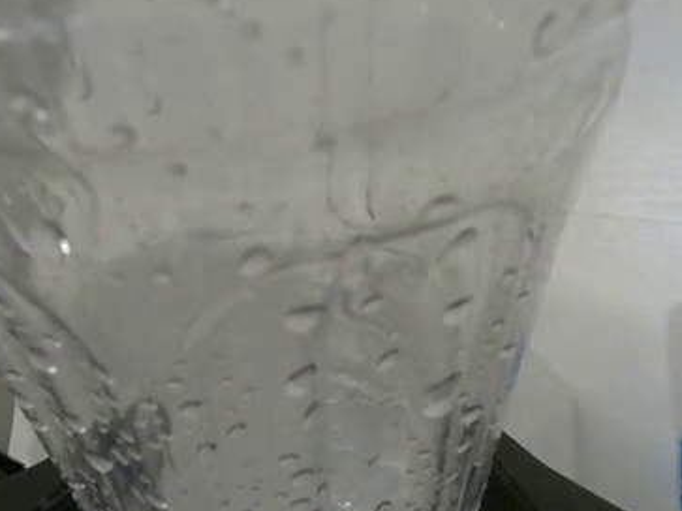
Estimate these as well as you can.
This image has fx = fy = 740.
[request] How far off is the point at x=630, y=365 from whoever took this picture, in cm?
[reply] 47.5 centimetres.
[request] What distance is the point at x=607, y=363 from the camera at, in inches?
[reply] 19.0 inches.
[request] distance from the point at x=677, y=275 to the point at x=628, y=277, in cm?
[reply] 3.0 centimetres.
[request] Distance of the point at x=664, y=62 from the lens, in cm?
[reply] 49.5 centimetres.
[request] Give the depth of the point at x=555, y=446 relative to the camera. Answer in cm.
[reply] 47.1 centimetres.
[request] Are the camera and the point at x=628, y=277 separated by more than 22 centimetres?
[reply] Yep.
